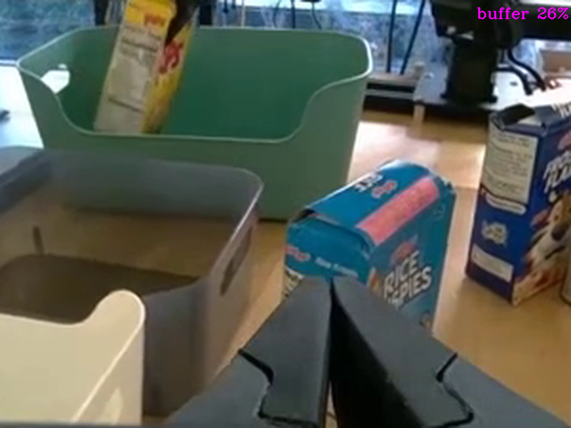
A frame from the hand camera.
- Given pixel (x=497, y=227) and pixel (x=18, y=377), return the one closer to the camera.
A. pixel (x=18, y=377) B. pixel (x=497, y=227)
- A
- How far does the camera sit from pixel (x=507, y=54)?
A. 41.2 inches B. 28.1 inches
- B
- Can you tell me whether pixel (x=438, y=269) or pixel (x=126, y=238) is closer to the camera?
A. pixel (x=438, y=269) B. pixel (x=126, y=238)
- A
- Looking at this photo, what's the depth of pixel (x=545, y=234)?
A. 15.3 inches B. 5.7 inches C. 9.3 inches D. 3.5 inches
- A
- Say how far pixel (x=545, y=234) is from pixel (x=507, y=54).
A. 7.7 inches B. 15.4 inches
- B
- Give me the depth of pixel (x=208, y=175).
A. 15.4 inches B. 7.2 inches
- A
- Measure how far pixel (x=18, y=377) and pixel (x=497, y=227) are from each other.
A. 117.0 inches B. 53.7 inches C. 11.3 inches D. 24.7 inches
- C
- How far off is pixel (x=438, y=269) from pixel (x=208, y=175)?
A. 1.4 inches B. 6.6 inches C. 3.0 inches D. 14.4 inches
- B
